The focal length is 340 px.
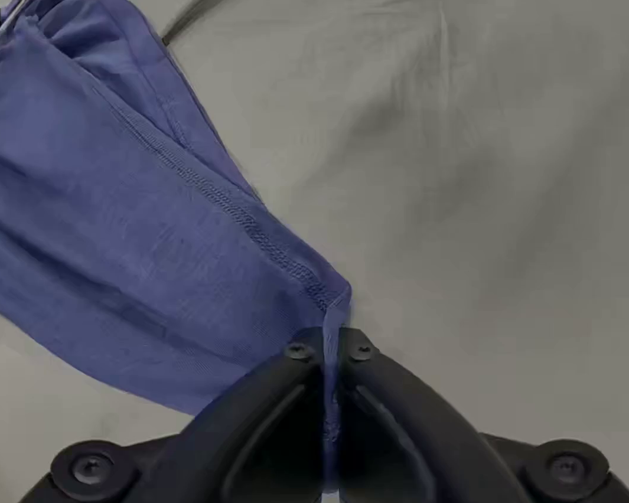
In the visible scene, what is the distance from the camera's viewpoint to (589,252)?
0.392ft

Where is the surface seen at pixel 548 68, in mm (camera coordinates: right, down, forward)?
(140, -102, 145)

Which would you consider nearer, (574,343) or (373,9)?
(574,343)

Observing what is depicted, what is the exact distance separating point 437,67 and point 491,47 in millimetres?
43

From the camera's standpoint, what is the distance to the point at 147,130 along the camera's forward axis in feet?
0.651

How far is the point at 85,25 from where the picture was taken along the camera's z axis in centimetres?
17.8

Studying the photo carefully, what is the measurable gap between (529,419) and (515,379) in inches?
0.74

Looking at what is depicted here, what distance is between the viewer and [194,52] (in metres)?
0.171

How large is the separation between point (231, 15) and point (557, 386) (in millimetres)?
270

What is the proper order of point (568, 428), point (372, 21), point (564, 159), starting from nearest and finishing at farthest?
point (568, 428) → point (564, 159) → point (372, 21)

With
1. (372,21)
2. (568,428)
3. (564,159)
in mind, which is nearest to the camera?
(568,428)

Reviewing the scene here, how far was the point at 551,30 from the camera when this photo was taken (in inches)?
6.02

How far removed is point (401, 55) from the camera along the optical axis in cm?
15.4

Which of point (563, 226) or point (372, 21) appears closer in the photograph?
point (563, 226)

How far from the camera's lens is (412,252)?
12.9 cm

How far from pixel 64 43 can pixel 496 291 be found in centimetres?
32.4

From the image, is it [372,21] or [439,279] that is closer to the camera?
[439,279]

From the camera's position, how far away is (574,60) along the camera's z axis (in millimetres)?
145

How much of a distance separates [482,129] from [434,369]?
0.360ft

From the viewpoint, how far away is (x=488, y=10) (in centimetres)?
16.1

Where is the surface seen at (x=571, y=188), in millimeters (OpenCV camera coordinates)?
(122, -25, 127)

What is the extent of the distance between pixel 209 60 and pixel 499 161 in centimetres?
16.7

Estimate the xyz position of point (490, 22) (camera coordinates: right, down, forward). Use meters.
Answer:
(0.113, -0.140, 0.157)
